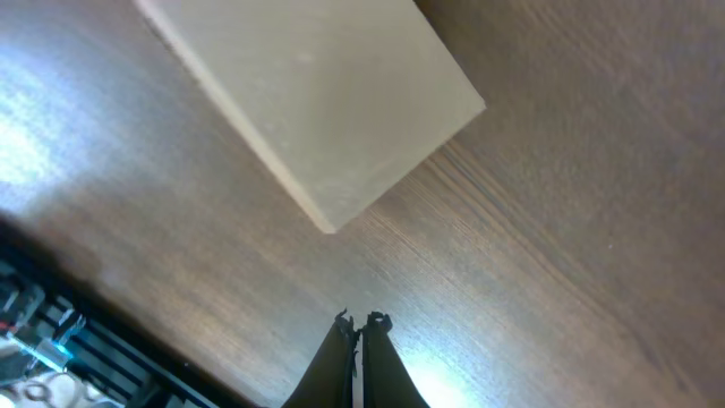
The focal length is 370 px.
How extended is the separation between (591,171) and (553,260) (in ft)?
0.312

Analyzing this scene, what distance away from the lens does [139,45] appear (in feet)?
1.121

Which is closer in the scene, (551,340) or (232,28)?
(232,28)

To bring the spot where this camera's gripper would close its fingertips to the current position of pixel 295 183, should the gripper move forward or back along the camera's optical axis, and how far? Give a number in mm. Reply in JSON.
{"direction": "forward", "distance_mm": 128}

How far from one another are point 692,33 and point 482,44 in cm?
19.7

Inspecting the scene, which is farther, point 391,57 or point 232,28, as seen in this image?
point 391,57

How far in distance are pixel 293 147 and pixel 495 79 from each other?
0.225m

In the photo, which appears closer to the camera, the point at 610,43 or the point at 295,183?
the point at 295,183

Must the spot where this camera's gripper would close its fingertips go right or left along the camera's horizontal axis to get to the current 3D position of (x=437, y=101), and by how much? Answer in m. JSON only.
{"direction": "right", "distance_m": 0.052}

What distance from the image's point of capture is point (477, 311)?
0.380m

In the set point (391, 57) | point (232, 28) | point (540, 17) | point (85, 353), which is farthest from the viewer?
point (85, 353)

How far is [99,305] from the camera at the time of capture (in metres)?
0.379

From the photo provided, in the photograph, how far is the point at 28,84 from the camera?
1.138 ft

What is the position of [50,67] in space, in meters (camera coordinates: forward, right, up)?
(0.345, -0.292, 0.128)

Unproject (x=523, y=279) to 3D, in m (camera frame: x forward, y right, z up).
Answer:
(0.375, 0.168, -0.078)

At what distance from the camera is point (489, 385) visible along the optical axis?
392 millimetres

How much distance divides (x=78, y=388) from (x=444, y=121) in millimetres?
442

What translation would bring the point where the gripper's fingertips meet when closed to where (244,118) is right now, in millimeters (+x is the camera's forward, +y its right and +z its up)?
(123, -68, 85)

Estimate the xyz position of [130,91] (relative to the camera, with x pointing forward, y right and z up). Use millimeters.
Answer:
(348, -218, 106)

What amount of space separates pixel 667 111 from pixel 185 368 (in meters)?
0.551

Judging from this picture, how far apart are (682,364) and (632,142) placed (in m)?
0.246

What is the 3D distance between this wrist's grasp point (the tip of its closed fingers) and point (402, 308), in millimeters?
298

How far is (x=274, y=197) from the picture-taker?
14.29 inches

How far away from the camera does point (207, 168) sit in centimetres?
35.9

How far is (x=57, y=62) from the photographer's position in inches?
13.54

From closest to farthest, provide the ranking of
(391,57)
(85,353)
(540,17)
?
(391,57) → (540,17) → (85,353)

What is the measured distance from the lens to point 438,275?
374mm
